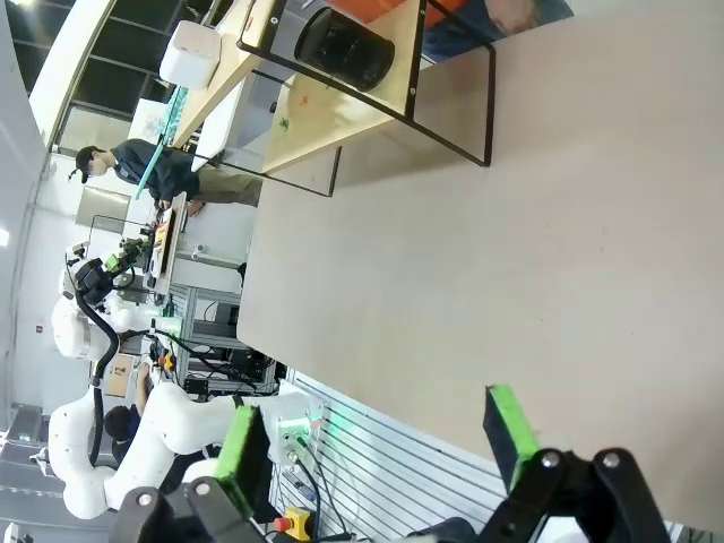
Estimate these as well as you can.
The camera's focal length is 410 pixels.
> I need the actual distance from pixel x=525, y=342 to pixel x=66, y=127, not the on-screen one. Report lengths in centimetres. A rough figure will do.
591 cm.
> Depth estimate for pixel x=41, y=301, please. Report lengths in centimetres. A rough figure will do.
438 cm.
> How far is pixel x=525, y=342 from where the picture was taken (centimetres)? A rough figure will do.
44 cm.
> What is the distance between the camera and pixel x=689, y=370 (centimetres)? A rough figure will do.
29 cm.
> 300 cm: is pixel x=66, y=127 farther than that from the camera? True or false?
True.
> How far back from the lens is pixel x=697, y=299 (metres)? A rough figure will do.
0.29 m.
